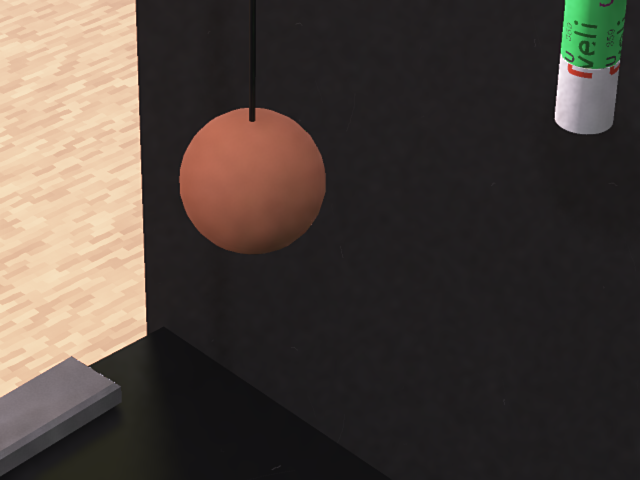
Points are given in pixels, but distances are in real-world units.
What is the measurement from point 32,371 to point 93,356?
0.059 m

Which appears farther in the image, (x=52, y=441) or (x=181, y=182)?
(x=52, y=441)

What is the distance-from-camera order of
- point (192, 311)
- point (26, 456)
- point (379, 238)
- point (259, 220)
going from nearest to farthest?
point (259, 220)
point (379, 238)
point (26, 456)
point (192, 311)

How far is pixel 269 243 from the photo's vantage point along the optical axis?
602 mm

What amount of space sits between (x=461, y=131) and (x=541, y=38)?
0.058 meters

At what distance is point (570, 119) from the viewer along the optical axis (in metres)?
0.507

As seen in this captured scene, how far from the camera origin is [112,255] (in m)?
2.066

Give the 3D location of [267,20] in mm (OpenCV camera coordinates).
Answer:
(-19, -81, 772)

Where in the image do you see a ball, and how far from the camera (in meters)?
[252, 181], 0.591 meters

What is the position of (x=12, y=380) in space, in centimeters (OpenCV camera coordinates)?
(-27.9, 12.7, 189.6)

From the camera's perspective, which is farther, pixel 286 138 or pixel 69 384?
pixel 69 384

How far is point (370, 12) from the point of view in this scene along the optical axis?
2.388ft

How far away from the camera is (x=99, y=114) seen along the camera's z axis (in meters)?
2.293

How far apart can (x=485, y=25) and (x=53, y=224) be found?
4.789ft

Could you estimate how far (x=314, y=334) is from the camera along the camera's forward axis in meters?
0.827

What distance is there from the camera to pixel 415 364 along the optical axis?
0.786 m

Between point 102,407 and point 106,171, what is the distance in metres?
1.358

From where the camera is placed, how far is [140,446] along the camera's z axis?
84.0 cm
